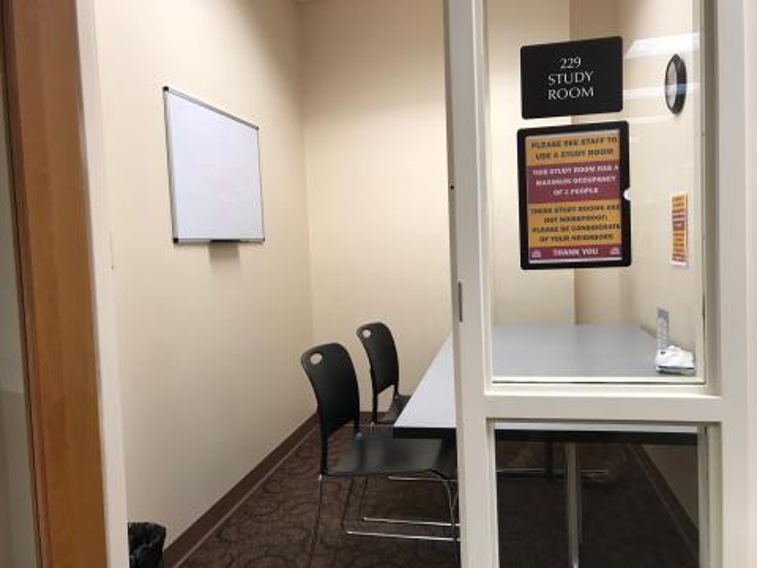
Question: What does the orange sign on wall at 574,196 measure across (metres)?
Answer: 0.24m

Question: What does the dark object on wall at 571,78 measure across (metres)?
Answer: 0.23m

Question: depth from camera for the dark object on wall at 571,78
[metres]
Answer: 1.75m

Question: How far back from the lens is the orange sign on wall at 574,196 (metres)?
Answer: 1.76m

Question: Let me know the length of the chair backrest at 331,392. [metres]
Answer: 0.46m

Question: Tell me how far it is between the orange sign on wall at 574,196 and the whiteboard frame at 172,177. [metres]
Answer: 1.66m

